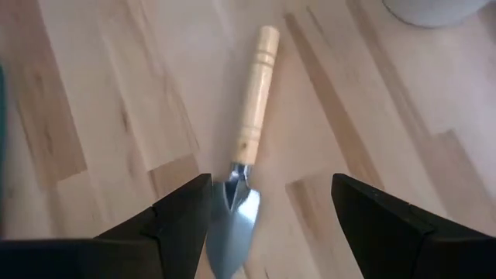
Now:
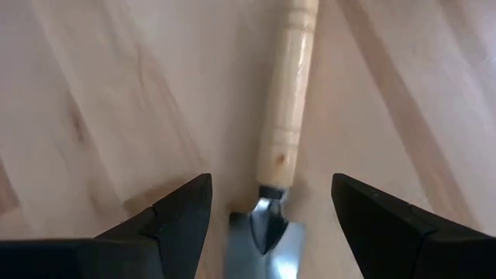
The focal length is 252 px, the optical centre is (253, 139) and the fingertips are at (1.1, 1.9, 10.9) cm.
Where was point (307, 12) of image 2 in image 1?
[267, 53]
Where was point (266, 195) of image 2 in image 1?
[235, 169]
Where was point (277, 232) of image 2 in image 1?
[242, 195]
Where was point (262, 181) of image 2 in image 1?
[232, 160]
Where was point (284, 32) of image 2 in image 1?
[252, 65]
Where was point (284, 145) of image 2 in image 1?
[247, 137]
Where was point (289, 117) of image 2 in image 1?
[252, 119]
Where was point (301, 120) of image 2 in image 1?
[261, 121]
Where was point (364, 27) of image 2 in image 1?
[314, 64]
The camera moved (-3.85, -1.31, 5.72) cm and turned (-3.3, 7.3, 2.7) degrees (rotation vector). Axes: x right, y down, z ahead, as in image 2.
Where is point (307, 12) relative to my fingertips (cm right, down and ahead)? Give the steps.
Match in image 1: (267, 53)
Lens distortion: small
Without the rotation = (267, 53) rotated by (3.3, -7.3, -2.7) degrees = (230, 36)
Disparity in x = 230 − 307 = -77 px
Pixels from centre = 230 − 253 = -23 px
Depth = (focal length × move right − pixels from centre × move ahead) ÷ disparity = (252 × (-3.85) − (-23) × 5.72) ÷ (-77) = (-970.2 − (-131.56)) ÷ (-77) = -838.64 ÷ (-77) = 10.9 cm
Right of the camera = (x − centre x) × depth ÷ focal length = (307 − 253) × 10.9 ÷ 252 = 2.3 cm
Down from the camera = (y − centre y) × depth ÷ focal length = (12 − 139) × 10.9 ÷ 252 = -5.5 cm
From the fingertips = (right, down, depth) − fingertips = (2.3, -5.5, 10.9) − (1.1, 1.9, 10.9) = (1.2, -7.4, 0.0) cm
Between the fingers? no
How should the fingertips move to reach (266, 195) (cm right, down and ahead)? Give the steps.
Match in image 1: (235, 169)
Lens distortion: small
Without the rotation = (235, 169) rotated by (3.3, -7.3, -2.7) degrees = (204, 156)
Disparity in x = 204 − 266 = -62 px
Pixels from centre = 204 − 253 = -49 px
Depth = (focal length × move right − pixels from centre × move ahead) ÷ disparity = (252 × (-3.85) − (-49) × 5.72) ÷ (-62) = (-970.2 − (-280.28)) ÷ (-62) = -689.92 ÷ (-62) = 11.1 cm
Right of the camera = (x − centre x) × depth ÷ focal length = (266 − 253) × 11.1 ÷ 252 = 0.6 cm
Down from the camera = (y − centre y) × depth ÷ focal length = (195 − 139) × 11.1 ÷ 252 = 2.5 cm
From the fingertips = (right, down, depth) − fingertips = (0.6, 2.5, 11.1) − (1.1, 1.9, 10.9) = (-0.5, 0.6, 0.2) cm
Between the fingers? yes
